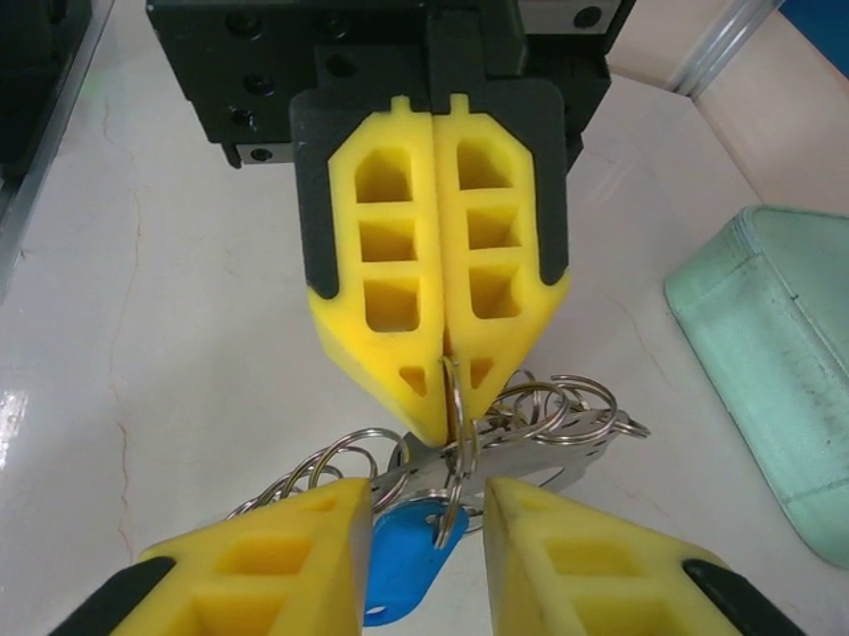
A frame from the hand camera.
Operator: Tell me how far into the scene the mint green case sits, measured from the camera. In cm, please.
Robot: 36.6 centimeters
